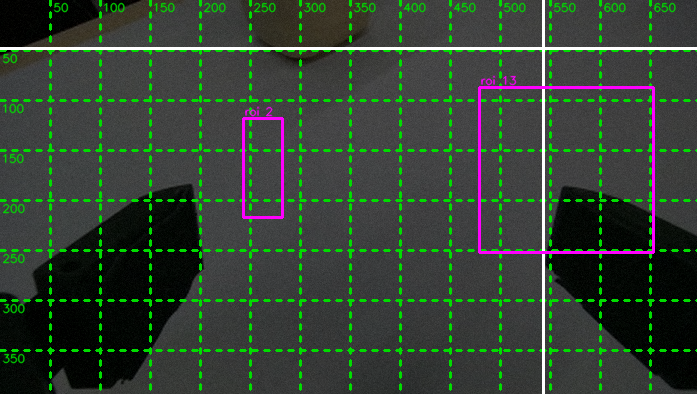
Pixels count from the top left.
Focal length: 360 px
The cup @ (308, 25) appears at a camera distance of 249 millimetres.
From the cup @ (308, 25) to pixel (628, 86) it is 216 millimetres.
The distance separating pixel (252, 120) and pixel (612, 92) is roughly 234 millimetres.
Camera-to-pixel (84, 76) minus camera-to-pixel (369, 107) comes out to 51 millimetres.
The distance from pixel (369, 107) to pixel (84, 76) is 237 millimetres.
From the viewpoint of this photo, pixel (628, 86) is 229 millimetres away.
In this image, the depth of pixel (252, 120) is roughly 238 millimetres.
